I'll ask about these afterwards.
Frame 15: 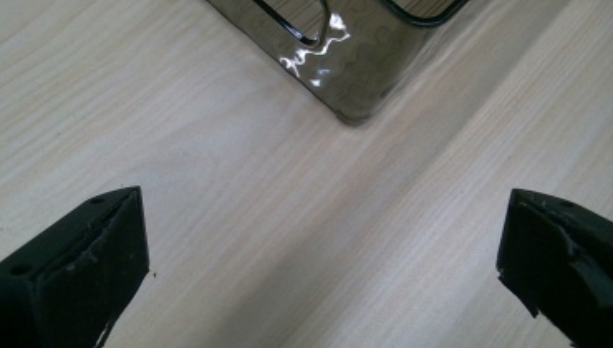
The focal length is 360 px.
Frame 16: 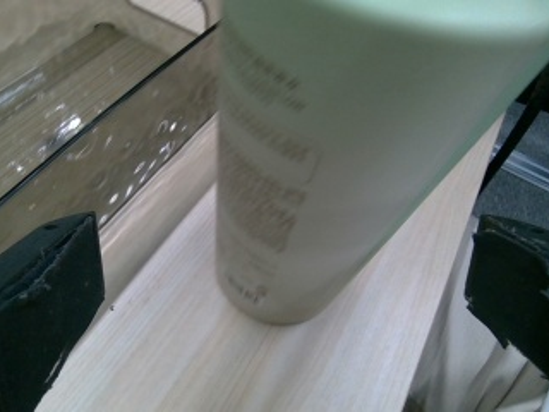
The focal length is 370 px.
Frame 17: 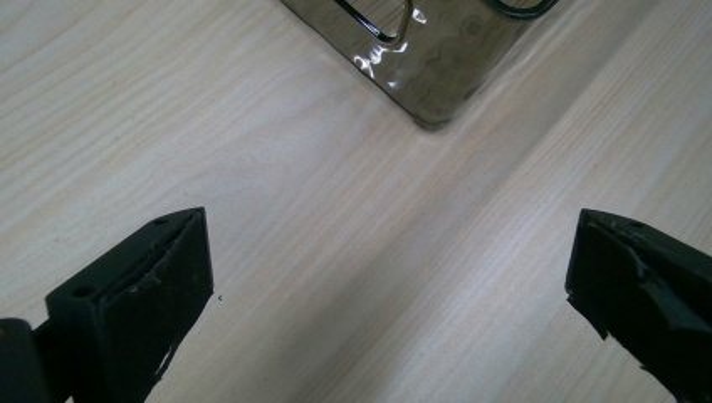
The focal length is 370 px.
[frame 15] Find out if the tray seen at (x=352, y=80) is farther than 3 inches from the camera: Yes.
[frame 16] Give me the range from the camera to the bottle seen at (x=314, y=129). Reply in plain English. About 3.4 inches.
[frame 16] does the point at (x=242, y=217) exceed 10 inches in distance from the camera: No.
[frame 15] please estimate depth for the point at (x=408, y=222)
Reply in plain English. It's roughly 6.8 inches from the lens.
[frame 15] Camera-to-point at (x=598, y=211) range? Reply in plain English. Roughly 7.4 inches.
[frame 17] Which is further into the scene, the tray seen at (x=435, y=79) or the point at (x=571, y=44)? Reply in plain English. The point at (x=571, y=44), I'd say.
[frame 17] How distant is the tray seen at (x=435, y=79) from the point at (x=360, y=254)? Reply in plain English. Best guess: 3.0 inches.
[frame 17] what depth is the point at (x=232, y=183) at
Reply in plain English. Roughly 6.2 inches.
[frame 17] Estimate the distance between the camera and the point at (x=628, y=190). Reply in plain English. Looks like 6.9 inches.
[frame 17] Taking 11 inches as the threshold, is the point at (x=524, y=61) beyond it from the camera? No.
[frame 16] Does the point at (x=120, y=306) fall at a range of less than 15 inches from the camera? Yes.
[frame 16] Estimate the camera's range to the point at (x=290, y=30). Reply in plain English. Its depth is about 2.8 inches.
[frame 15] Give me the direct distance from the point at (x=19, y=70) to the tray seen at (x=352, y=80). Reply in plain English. That's roughly 6.3 inches.
